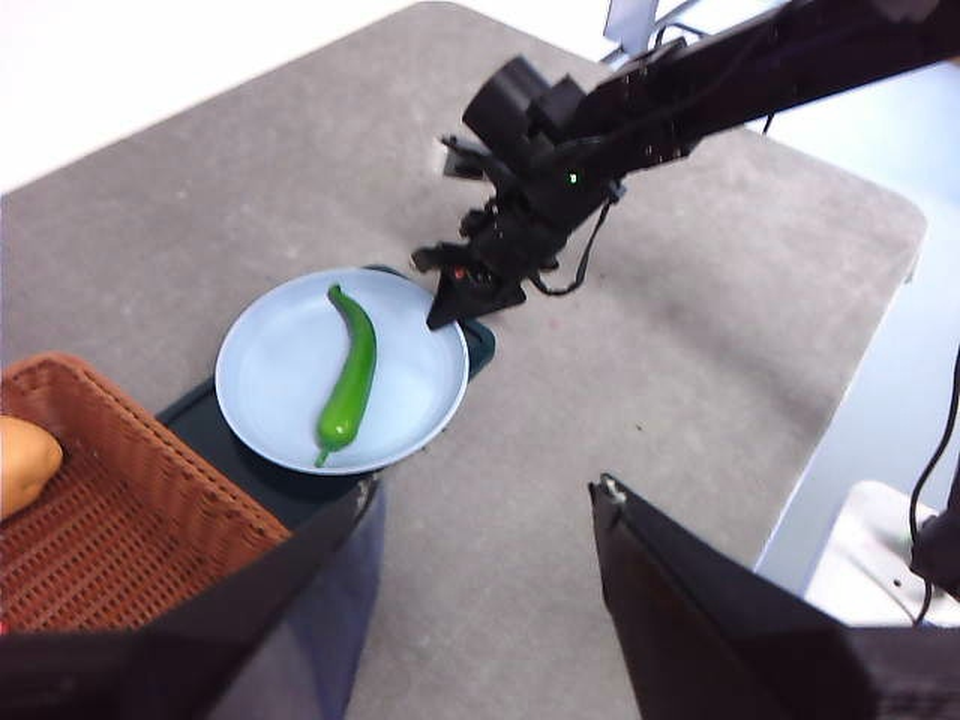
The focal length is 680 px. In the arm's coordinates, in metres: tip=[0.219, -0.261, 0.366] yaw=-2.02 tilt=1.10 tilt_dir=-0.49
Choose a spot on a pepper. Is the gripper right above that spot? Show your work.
Pepper: at (348, 381)
Where the gripper would land: below the image
Gap right in the image: about -0.097 m
Gap up in the image: about 0.298 m
Image right, in the arm's axes = (cos(yaw), sin(yaw)) = (cos(-2.02), sin(-2.02)) = (-0.434, -0.901)
Image up, in the arm's axes = (-sin(yaw), cos(yaw)) = (0.901, -0.434)
Move = gap right * image right + gap up * image up = -0.097 * (-0.434, -0.901) + 0.298 * (0.901, -0.434) = (0.311, -0.042) m
Target = tip + move = (0.219, -0.261) + (0.311, -0.042) = (0.530, -0.303) m
Length of the move = sqrt(0.311^2 + (-0.042)^2) = 0.314 m
Lined up (within 0.02 m)? 0.314 >= 0.02, so no
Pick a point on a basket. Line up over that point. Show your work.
Basket: at (105, 510)
Where the gripper would land: below the image
Gap right in the image: about -0.250 m
Gap up in the image: about 0.180 m
Image right, in the arm's axes = (cos(yaw), sin(yaw)) = (cos(-2.02), sin(-2.02)) = (-0.434, -0.901)
Image up, in the arm's axes = (-sin(yaw), cos(yaw)) = (0.901, -0.434)
Move = gap right * image right + gap up * image up = -0.250 * (-0.434, -0.901) + 0.180 * (0.901, -0.434) = (0.271, 0.147) m
Target = tip + move = (0.219, -0.261) + (0.271, 0.147) = (0.490, -0.114) m
Length of the move = sqrt(0.271^2 + 0.147^2) = 0.308 m
Lined up before the move (within 0.02 m)? 0.308 >= 0.02, so no
